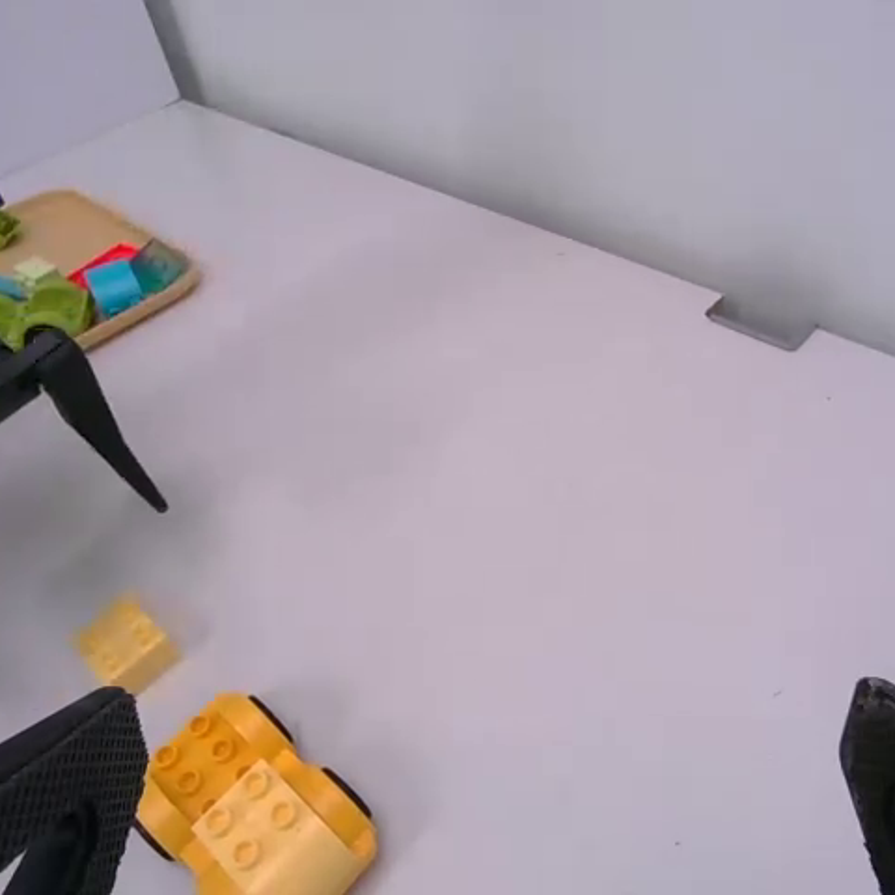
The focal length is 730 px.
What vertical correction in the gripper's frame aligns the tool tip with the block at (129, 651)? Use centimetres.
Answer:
14.8 centimetres down
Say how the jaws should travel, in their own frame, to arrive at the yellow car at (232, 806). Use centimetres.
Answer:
9.0 centimetres to the left, 15.0 centimetres down, 10.6 centimetres forward
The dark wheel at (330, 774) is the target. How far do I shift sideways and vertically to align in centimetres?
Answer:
6.0 centimetres to the left, 15.6 centimetres down
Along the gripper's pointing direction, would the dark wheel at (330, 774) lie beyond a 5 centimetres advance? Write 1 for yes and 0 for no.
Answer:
1
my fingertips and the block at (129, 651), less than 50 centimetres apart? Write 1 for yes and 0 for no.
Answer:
1
